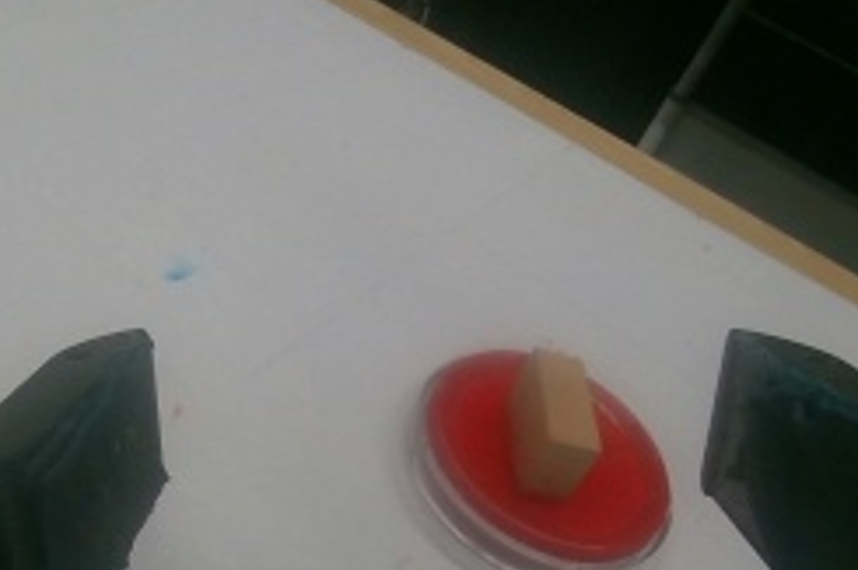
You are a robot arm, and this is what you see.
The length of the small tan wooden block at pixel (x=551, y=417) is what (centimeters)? 4.1
